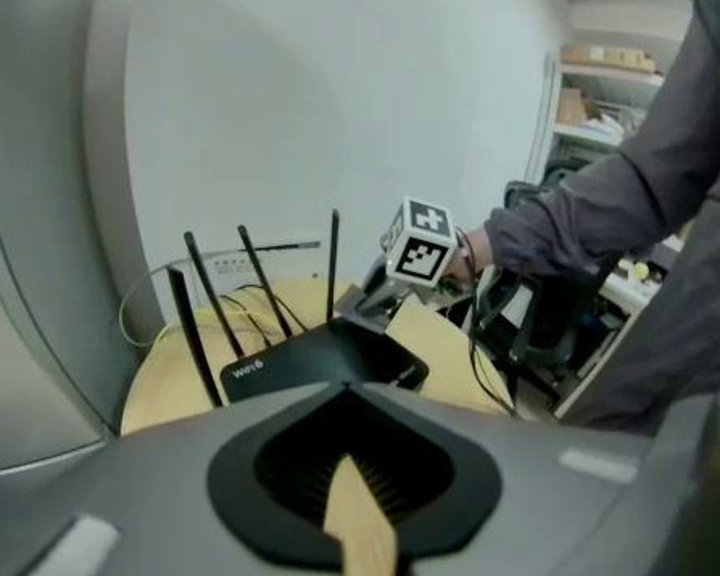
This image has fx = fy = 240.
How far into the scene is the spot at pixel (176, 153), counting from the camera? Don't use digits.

thirty-four centimetres

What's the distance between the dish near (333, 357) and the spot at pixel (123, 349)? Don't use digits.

no dish in this image

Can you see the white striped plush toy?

no

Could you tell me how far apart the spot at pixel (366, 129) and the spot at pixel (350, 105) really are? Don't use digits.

seven centimetres

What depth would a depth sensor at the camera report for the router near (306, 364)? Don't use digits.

thirty-two centimetres

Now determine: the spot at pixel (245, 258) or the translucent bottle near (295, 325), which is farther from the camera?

no translucent bottle visible

